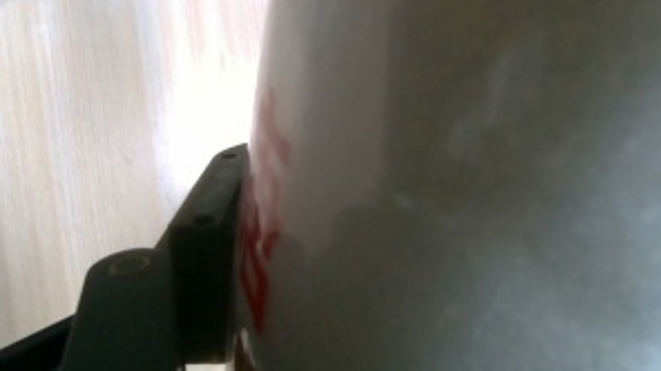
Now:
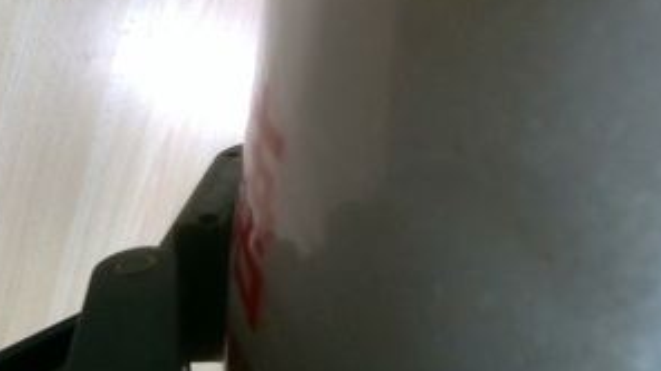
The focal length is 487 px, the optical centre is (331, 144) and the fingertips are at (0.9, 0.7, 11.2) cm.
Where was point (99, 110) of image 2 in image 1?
[161, 203]
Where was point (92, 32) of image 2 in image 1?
[124, 138]
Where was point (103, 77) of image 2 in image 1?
[151, 172]
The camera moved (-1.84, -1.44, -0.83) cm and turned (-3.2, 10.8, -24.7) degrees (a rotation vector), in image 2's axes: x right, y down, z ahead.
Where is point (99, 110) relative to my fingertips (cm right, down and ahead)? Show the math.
Same point in image 1: (161, 203)
Lens distortion: small
Without the rotation = (161, 203) rotated by (3.2, -10.8, 24.7) degrees = (48, 76)
Shift in x = 48 - 99 = -51 px
Pixels from centre = 48 - 331 = -283 px
Depth = (focal length * move right - pixels from centre * move ahead) / shift = (487 * (-1.84) - (-283) * (-0.83)) / (-51) = (-896.08 - 234.89) / (-51) = -1130.97 / (-51) = 22.2 cm
Right of the camera = (x - centre x) * depth / focal length = (99 - 331) * 22.2 / 487 = -10.6 cm
Down from the camera = (y - centre y) * depth / focal length = (110 - 144) * 22.2 / 487 = -1.5 cm
Offset = (right, down, depth) - fingertips = (-10.6, -1.5, 22.2) - (0.9, 0.7, 11.2) = (-11.5, -2.2, 11.0) cm
Would closing now pinch that exact spot? no
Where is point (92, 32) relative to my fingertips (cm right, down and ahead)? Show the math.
Same point in image 1: (124, 138)
Lens distortion: small
Without the rotation = (124, 138) rotated by (3.2, -10.8, 24.7) degrees = (37, -7)
Shift in x = 37 - 92 = -55 px
Pixels from centre = 37 - 331 = -294 px
Depth = (focal length * move right - pixels from centre * move ahead) / shift = (487 * (-1.84) - (-294) * (-0.83)) / (-55) = (-896.08 - 244.02) / (-55) = -1140.1 / (-55) = 20.7 cm
Right of the camera = (x - centre x) * depth / focal length = (92 - 331) * 20.7 / 487 = -10.2 cm
Down from the camera = (y - centre y) * depth / focal length = (32 - 144) * 20.7 / 487 = -4.8 cm
Offset = (right, down, depth) - fingertips = (-10.2, -4.8, 20.7) - (0.9, 0.7, 11.2) = (-11.1, -5.5, 9.5) cm
Would closing now pinch that exact spot? no
